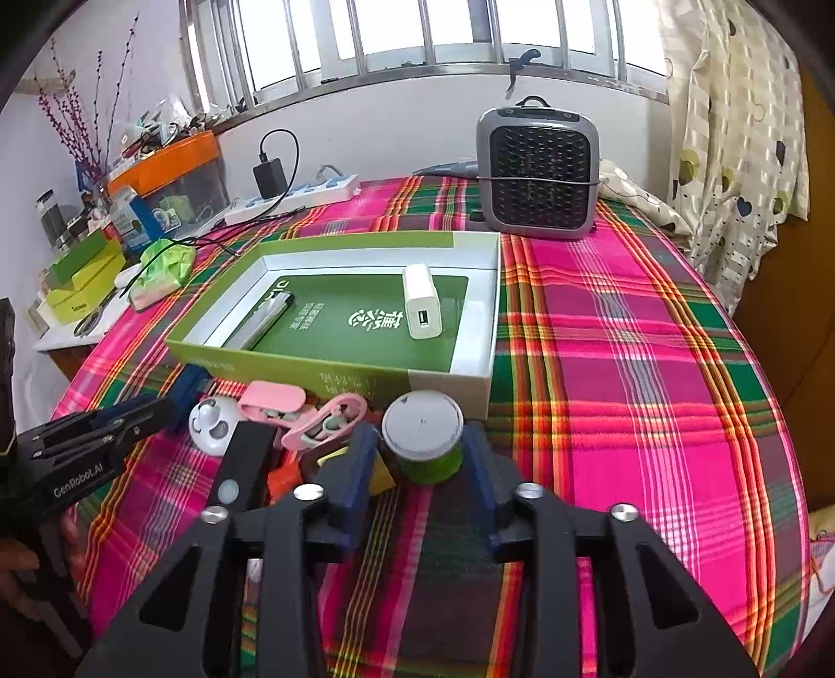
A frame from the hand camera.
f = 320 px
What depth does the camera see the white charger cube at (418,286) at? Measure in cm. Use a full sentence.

The white charger cube at (418,286) has a depth from the camera of 19.5cm.

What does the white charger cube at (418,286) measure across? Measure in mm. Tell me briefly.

The white charger cube at (418,286) measures 20mm across.

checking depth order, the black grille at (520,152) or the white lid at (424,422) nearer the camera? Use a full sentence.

Of the black grille at (520,152) and the white lid at (424,422), the shallower in depth is the white lid.

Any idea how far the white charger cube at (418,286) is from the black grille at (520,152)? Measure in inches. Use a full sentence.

In the real scene, the white charger cube at (418,286) and the black grille at (520,152) are separated by 6.7in, point to point.

